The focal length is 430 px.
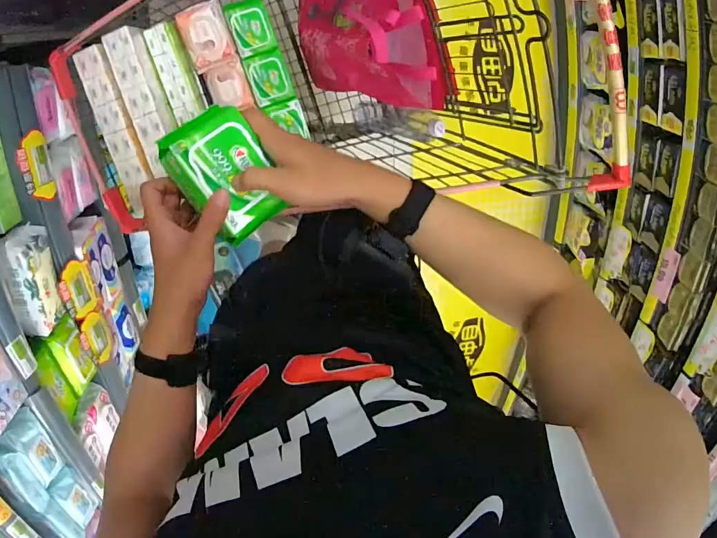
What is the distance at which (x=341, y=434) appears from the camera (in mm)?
286

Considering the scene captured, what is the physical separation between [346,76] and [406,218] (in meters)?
0.481

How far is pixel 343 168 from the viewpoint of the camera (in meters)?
0.372

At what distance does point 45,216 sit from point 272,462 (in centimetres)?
69.3

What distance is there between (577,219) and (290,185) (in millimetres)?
1230

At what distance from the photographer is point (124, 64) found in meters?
0.547

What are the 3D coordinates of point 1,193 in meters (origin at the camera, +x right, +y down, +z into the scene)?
(-0.637, -0.121, 0.563)

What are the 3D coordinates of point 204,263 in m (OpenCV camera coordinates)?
(-0.140, -0.004, 0.371)

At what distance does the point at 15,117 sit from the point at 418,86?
2.441 ft

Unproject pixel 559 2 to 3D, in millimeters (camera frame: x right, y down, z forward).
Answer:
(722, -782, 1071)

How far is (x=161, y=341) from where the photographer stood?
37.1 cm

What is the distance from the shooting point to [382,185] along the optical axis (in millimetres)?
376

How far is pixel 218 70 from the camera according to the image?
0.733 meters

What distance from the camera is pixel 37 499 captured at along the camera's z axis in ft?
1.742

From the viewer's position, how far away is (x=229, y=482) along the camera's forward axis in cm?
27.3

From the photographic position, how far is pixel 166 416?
37.9 cm

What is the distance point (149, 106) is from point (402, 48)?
0.453m
